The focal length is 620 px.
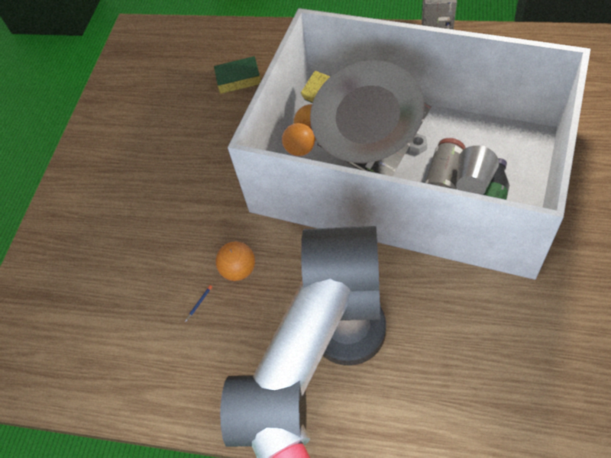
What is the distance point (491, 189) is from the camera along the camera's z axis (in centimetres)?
123.4

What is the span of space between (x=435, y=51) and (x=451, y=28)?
0.140m

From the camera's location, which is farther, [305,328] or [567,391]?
[567,391]

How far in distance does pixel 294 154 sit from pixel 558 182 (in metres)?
0.500

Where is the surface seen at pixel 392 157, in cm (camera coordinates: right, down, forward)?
(18.2, -14.9, 128.6)

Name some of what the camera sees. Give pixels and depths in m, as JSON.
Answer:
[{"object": "nut", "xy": [419, 147], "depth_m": 1.358}, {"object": "plate", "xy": [366, 111], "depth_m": 1.247}, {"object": "sponge", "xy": [237, 75], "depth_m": 1.526}, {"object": "cup", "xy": [476, 169], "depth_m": 1.183}]

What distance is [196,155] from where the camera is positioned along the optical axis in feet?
4.749

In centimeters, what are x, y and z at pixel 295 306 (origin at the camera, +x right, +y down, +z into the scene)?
(-1.6, 12.0, 95.7)

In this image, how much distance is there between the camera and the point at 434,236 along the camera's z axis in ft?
3.866

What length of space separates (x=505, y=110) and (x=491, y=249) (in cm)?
39.3

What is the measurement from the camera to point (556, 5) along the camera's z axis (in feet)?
7.425

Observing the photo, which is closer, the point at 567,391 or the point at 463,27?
the point at 567,391

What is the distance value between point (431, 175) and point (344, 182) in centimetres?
23.7

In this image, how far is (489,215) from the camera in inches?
41.93

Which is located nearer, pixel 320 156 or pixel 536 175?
pixel 536 175

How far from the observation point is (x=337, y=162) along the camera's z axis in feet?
4.548

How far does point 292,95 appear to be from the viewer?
4.625 feet

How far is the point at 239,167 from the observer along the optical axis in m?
1.206
